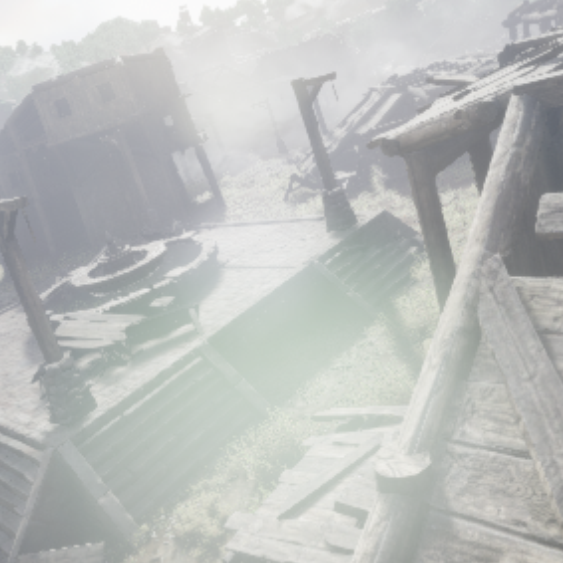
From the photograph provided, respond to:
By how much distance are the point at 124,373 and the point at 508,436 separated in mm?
10357

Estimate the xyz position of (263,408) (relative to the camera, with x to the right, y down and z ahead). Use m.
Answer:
(-0.43, 2.60, 14.31)

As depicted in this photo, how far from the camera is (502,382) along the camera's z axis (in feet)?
21.5

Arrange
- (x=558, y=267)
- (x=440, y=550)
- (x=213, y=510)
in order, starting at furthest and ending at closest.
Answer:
(x=213, y=510), (x=558, y=267), (x=440, y=550)

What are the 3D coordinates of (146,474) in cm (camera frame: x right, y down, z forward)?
(-263, 357, 1287)

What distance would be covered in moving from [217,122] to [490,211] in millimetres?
50521

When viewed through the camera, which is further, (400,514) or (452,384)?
(452,384)

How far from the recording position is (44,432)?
1311cm

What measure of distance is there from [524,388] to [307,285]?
11367 mm

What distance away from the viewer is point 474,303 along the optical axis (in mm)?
7247

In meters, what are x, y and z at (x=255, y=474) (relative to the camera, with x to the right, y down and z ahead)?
(-0.51, 3.34, 12.23)

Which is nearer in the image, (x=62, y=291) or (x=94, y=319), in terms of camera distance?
(x=94, y=319)

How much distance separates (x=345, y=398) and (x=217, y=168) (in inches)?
1728

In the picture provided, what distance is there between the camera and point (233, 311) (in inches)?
643

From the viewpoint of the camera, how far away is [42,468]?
40.6 ft

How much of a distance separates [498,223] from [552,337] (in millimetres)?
1672

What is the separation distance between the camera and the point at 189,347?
14.8 meters

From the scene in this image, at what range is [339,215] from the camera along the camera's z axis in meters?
19.6

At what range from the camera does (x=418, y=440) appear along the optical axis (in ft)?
21.7

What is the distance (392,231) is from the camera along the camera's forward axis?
20.4m

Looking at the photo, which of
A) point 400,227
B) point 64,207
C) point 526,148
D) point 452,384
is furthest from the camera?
point 64,207

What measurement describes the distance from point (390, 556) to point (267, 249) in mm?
14499
